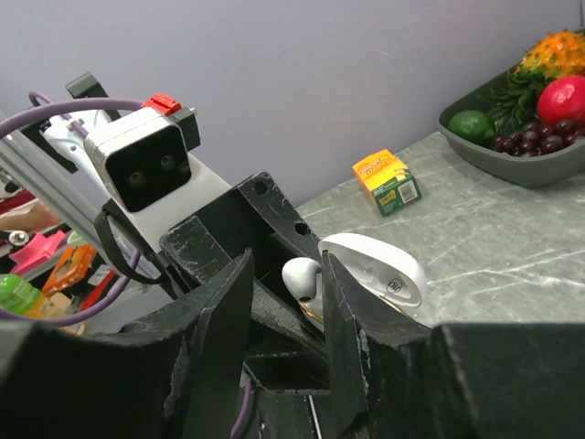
In this picture, the lid at pixel (382, 267) is left of the gripper or right?
Answer:
right
